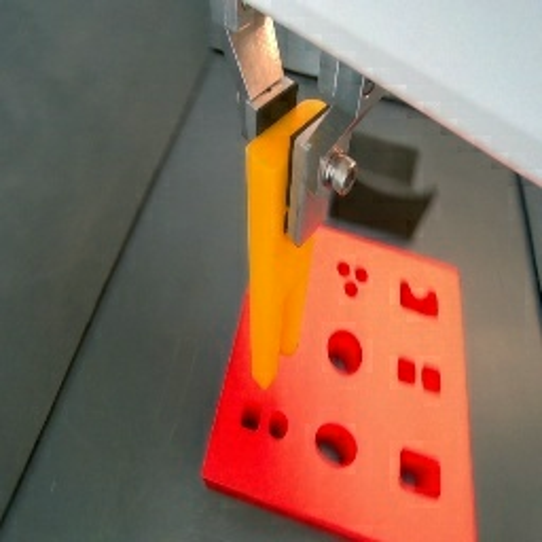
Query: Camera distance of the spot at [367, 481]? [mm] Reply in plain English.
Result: Roughly 282 millimetres.
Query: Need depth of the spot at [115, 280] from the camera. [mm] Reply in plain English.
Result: I'd say 400 millimetres.
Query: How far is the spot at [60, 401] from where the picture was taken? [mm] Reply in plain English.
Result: Depth: 339 millimetres.
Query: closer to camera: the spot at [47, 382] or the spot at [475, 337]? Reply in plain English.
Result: Going with the spot at [47, 382].
